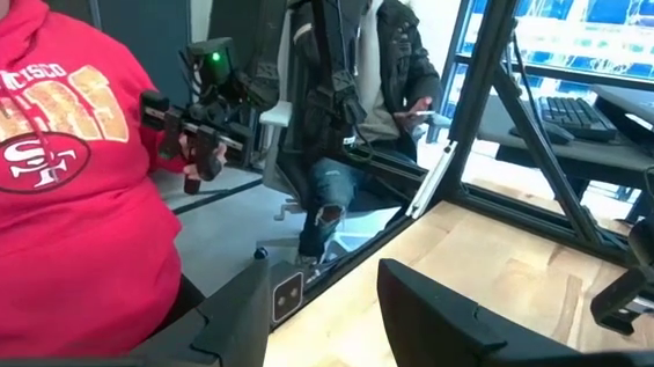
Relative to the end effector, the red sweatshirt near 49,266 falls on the left.
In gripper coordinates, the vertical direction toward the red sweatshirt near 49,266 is down.
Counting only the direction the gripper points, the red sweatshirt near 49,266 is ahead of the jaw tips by 23 cm.
